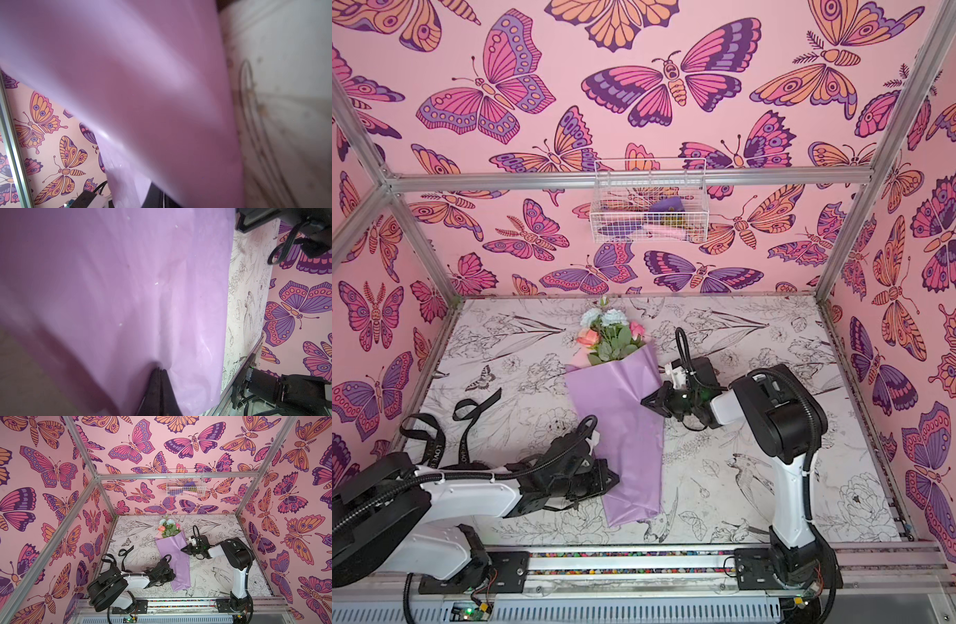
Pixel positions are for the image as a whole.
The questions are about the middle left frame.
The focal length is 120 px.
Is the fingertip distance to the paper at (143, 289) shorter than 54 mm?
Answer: no
